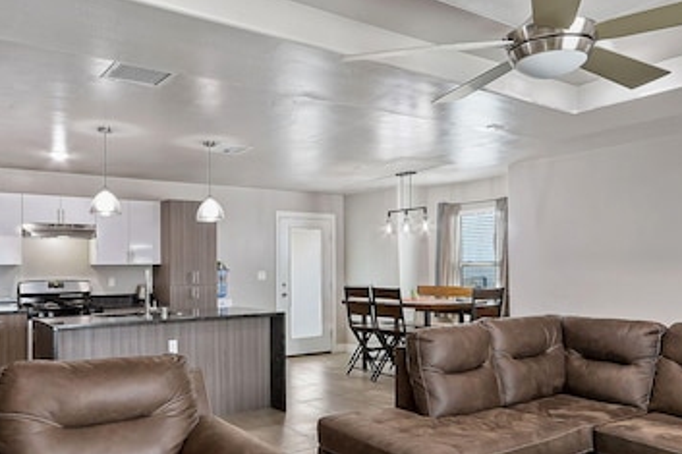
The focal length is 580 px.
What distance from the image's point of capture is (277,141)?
17.2ft

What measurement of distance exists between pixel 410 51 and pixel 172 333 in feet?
11.7

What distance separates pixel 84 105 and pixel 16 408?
243cm

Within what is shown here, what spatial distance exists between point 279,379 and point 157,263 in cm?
245

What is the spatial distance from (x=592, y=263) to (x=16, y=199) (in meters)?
5.87

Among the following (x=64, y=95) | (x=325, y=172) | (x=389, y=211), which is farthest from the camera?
(x=389, y=211)

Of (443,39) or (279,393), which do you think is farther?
(279,393)

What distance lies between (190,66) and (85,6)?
2.46ft

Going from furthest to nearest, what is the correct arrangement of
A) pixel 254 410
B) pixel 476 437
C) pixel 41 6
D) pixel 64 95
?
pixel 254 410
pixel 64 95
pixel 476 437
pixel 41 6

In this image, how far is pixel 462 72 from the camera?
134 inches

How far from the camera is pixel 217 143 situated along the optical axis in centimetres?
528

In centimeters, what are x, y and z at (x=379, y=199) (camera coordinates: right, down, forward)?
(55, -39, 867)

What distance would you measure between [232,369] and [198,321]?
1.93 ft

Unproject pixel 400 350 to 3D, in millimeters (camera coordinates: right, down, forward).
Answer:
(380, 807, 3768)

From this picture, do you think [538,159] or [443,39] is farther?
[538,159]

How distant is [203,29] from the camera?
255 cm

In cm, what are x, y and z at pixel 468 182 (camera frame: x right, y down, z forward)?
(169, -58, 795)

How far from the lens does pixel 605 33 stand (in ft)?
7.11

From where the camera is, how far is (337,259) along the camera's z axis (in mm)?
9084

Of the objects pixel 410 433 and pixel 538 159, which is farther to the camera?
pixel 538 159

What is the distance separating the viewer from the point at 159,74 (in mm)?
3403

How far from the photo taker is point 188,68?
9.89 ft

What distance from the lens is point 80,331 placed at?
14.5 ft
